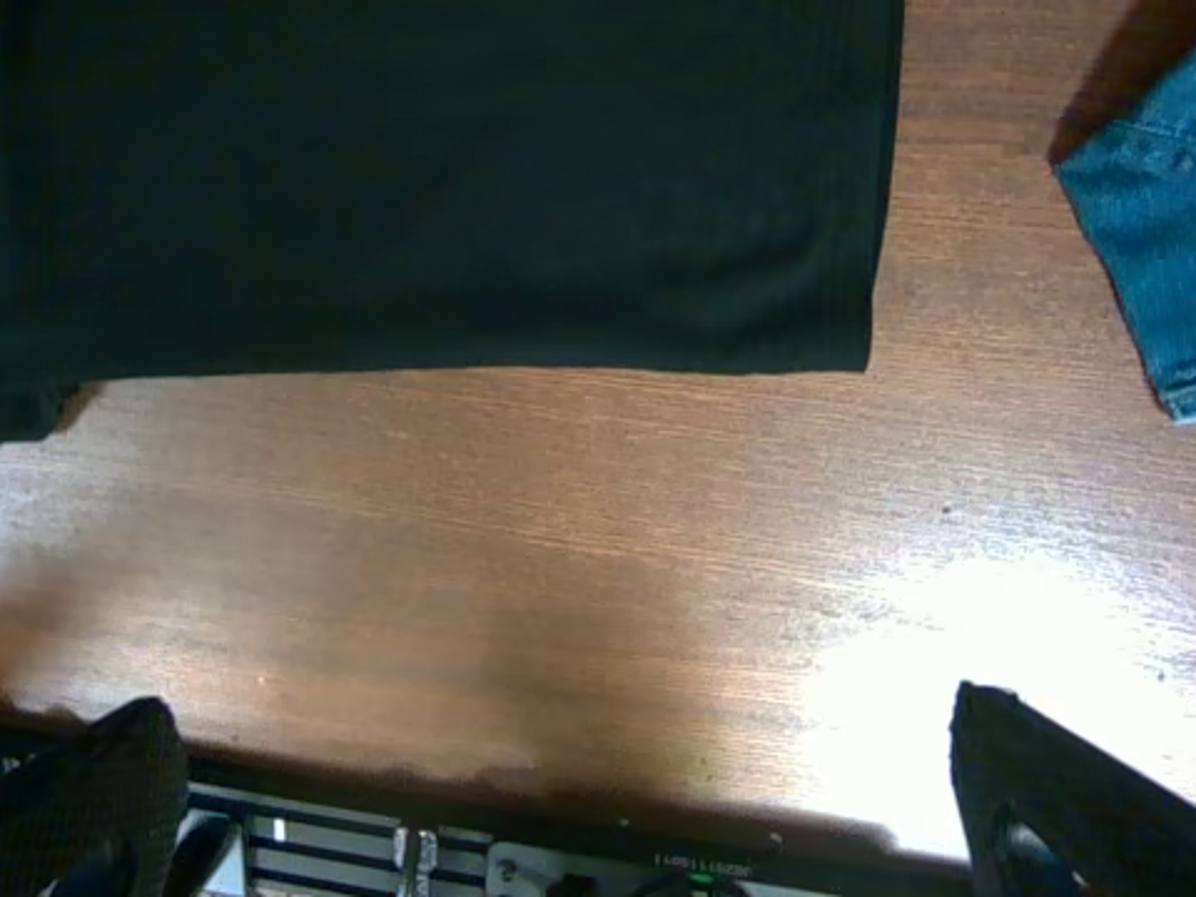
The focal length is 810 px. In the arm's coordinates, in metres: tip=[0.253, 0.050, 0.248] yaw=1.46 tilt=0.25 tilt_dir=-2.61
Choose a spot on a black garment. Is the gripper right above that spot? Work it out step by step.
Black garment: pixel (88, 188)
Spot straight below the gripper: (633, 389)
Gap right in the image ≈ -0.243 m
Gap up in the image ≈ 0.086 m
Image right, in the arm's axes = (cos(yaw), sin(yaw)) = (cos(1.46), sin(1.46)) = (0.111, 0.994)
Image up, in the arm's axes = (-sin(yaw), cos(yaw)) = (-0.994, 0.111)
Move = gap right × image right + gap up × image up = -0.243 × (0.111, 0.994) + 0.086 × (-0.994, 0.111) = (-0.112, -0.232) m
Target = tip + move = (0.253, 0.050) + (-0.112, -0.232) = (0.141, -0.182) m
Distance to move = √((-0.112)² + (-0.232)²) = 0.258 m
Lined up (within 0.02 m)? 0.258 ≥ 0.02, so no
